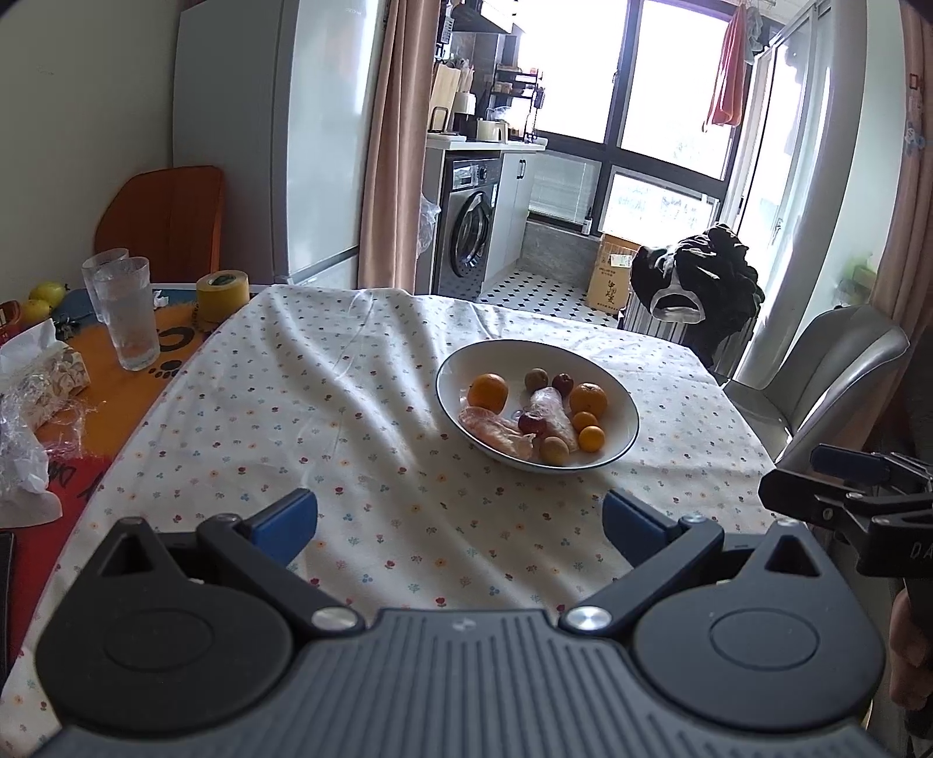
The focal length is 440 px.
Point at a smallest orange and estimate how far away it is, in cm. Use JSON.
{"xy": [581, 419], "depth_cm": 42.5}
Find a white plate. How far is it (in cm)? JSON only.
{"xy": [510, 359], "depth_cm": 49.5}
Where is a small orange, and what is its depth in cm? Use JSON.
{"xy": [487, 393], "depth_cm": 41.7}
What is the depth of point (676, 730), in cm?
3.5
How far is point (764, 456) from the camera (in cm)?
44.3
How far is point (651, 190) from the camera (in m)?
2.47
